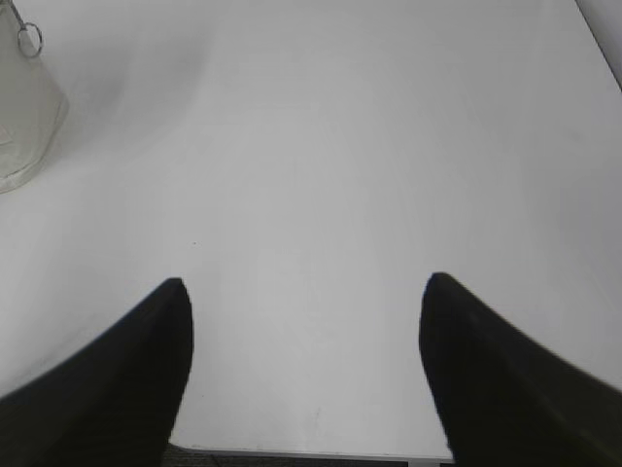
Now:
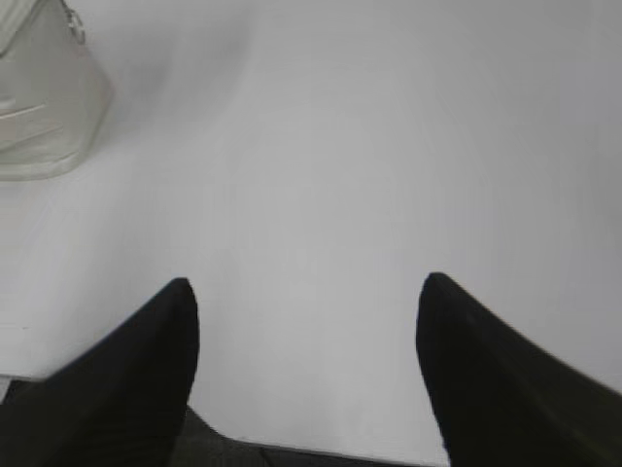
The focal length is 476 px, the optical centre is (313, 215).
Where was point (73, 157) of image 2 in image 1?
[24, 169]
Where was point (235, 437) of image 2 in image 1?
[187, 446]
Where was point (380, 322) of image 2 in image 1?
[334, 325]
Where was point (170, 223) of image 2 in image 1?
[124, 234]
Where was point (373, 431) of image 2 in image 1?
[327, 432]
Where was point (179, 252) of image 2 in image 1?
[132, 262]
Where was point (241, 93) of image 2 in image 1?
[198, 108]
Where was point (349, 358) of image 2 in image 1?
[303, 361]
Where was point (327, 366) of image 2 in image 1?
[281, 370]
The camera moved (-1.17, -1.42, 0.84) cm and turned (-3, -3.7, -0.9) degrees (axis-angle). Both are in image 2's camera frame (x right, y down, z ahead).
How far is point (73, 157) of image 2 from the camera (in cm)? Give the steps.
In image 1: (24, 169)
Lens distortion: small
With the camera's turn undone = (24, 169) rotated by (3, 3.7, 0.9) degrees = (64, 142)
Disparity in y = 142 − 157 = -15 px
Pixels from centre = 142 − 215 = -73 px
Depth = (focal length × move down − pixels from centre × move ahead) ÷ disparity = (476 × (-1.42) − (-73) × 0.84) ÷ (-15) = (-675.92 − (-61.32)) ÷ (-15) = -614.6 ÷ (-15) = 41.0 cm
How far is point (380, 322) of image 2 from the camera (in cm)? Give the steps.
In image 1: (334, 325)
Lens distortion: small
With the camera's turn undone = (334, 325) rotated by (3, 3.7, 0.9) degrees = (363, 300)
Disparity in y = 300 − 322 = -22 px
Pixels from centre = 300 − 215 = 85 px
Depth = (focal length × move down − pixels from centre × move ahead) ÷ disparity = (476 × (-1.42) − 85 × 0.84) ÷ (-22) = (-675.92 − 71.4) ÷ (-22) = -747.32 ÷ (-22) = 34.0 cm
